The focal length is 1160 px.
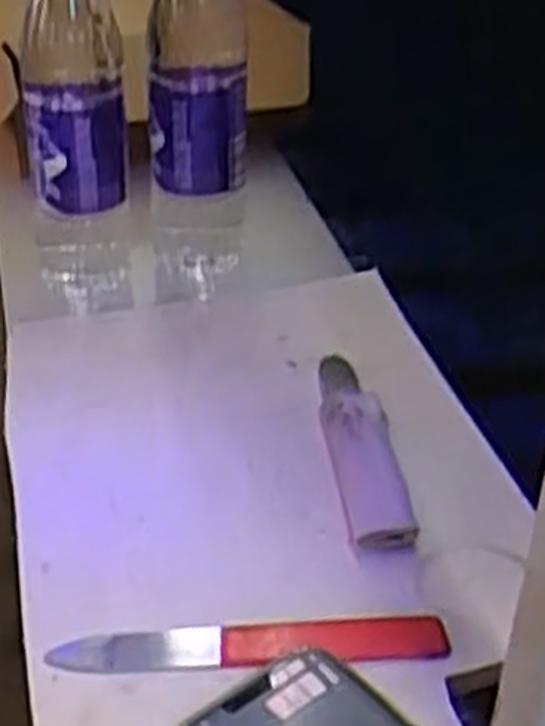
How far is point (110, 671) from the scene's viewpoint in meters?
0.476

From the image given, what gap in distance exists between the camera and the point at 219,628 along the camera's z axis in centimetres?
49.2

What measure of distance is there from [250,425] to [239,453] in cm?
2.3

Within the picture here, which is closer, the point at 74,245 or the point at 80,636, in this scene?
the point at 80,636

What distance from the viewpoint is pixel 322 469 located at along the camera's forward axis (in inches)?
22.59

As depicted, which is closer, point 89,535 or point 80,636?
point 80,636

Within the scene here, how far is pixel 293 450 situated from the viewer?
1.936ft

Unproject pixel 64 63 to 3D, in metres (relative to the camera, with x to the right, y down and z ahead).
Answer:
(-0.126, -0.180, 0.703)

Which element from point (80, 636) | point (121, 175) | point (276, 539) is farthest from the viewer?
point (121, 175)

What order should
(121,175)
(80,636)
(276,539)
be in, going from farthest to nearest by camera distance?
(121,175) → (276,539) → (80,636)

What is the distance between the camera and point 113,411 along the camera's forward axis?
621 mm

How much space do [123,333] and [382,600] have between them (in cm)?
25.4

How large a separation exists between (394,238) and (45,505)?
453 mm

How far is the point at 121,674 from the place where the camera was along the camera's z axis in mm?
475

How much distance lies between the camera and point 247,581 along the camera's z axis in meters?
0.518

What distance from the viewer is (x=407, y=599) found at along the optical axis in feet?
1.678

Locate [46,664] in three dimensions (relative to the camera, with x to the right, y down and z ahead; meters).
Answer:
(-0.096, 0.128, 0.478)

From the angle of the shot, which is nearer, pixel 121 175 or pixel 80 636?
pixel 80 636

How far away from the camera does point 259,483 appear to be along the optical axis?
1.882 ft

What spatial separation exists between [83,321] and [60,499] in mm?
174

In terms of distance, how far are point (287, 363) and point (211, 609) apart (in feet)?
0.651

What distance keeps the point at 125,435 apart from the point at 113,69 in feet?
0.735

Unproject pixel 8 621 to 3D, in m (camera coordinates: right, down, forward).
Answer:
(-0.328, 0.322, 1.398)
